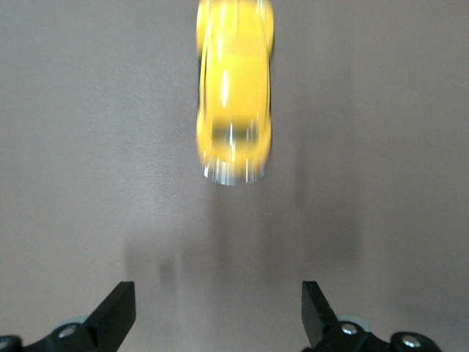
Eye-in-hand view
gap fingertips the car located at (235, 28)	146 mm
